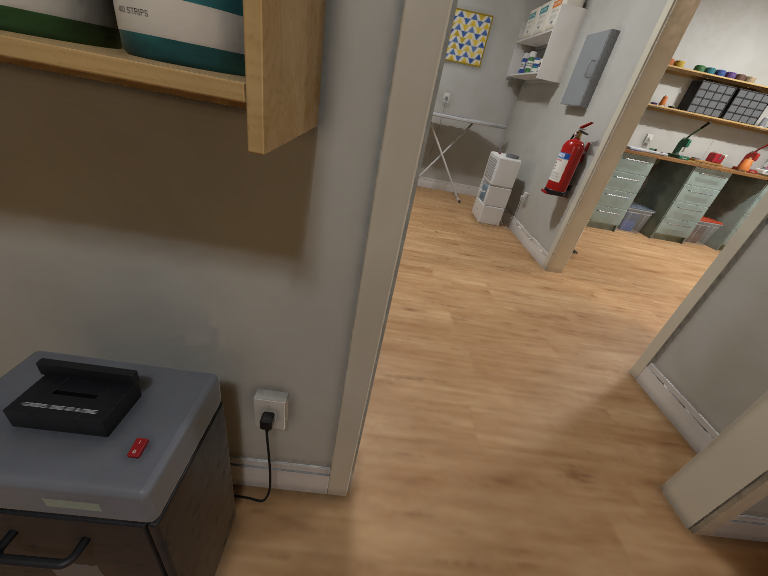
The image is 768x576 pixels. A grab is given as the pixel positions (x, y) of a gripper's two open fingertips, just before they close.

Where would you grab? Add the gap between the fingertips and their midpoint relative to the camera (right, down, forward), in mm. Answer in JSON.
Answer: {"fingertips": [[124, 448], [152, 451]], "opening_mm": 38, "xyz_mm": [-348, 229, 472]}

